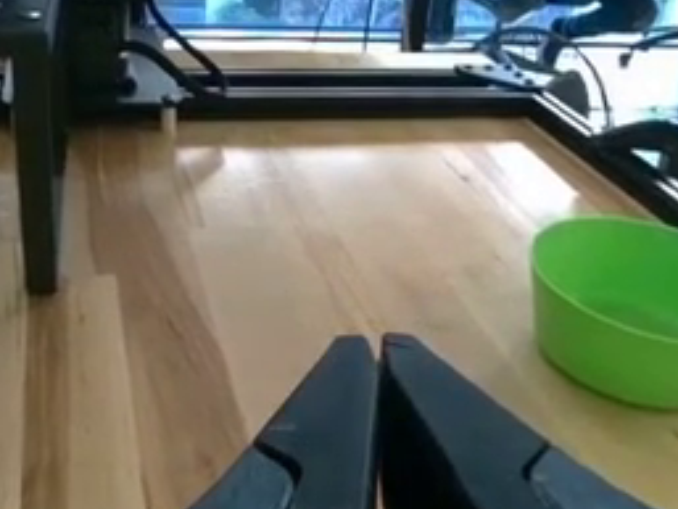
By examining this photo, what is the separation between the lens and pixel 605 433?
381 mm

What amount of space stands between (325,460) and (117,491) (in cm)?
26.9

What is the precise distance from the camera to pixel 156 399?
1.203 feet

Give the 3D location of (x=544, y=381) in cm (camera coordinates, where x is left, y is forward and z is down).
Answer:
(-9.7, 41.1, 6.0)

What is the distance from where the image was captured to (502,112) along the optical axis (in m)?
0.74

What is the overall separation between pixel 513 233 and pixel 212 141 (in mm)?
230

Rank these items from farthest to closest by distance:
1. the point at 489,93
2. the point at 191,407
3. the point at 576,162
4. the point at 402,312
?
the point at 489,93 → the point at 576,162 → the point at 402,312 → the point at 191,407

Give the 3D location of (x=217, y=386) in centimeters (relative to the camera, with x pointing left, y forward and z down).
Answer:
(5.4, 37.9, 5.8)

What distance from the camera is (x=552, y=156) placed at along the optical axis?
2.201ft

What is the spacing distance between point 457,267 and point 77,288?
212 millimetres

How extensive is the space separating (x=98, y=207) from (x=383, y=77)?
1.095 ft

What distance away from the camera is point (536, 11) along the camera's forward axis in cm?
304.6

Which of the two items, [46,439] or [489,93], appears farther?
[489,93]

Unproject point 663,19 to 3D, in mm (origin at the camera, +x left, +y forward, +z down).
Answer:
(-1397, 3706, -1017)

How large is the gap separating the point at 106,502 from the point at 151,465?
0.02 metres

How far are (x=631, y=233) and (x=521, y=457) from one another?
0.42 m

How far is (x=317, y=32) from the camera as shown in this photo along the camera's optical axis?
3505 millimetres

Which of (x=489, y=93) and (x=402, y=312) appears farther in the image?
(x=489, y=93)

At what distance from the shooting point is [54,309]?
41.4 centimetres

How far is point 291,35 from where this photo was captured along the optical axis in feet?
11.45

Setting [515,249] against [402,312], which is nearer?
[402,312]

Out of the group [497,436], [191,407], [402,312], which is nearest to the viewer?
[497,436]

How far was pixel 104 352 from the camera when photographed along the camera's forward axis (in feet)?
1.28
